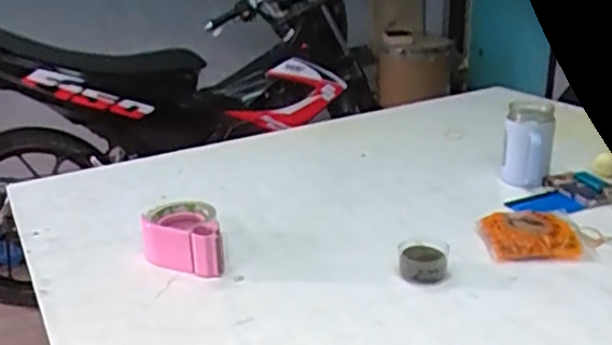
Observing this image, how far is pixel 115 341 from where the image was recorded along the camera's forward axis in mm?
711

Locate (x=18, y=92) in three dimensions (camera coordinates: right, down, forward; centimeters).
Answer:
(-103.7, -29.0, 222.3)

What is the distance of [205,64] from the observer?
1.859 m

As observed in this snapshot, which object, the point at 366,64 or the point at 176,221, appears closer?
the point at 176,221

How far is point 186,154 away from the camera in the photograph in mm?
1241

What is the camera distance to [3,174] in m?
2.066

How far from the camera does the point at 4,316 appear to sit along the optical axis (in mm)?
2036

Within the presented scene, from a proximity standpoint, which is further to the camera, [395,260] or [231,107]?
[231,107]

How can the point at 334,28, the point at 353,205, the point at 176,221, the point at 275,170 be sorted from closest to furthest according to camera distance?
1. the point at 176,221
2. the point at 353,205
3. the point at 275,170
4. the point at 334,28

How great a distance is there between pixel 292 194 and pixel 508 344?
18.05 inches

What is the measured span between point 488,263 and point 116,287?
494 mm

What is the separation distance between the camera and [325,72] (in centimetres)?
202.0

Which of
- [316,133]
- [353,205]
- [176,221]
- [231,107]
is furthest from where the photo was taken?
[231,107]

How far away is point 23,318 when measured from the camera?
6.565ft

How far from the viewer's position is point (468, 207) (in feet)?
3.318

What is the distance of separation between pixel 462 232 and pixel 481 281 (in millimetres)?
147

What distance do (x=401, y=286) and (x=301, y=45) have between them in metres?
1.433

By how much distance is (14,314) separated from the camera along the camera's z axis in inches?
79.90

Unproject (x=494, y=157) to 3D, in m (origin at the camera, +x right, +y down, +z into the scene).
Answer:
(0.370, -0.029, 1.211)

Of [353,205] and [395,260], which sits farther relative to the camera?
[353,205]

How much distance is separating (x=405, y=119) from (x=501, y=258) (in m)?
0.602

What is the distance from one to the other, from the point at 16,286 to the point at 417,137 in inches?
60.49

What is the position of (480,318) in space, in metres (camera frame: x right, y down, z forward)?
(0.196, 0.164, 0.694)
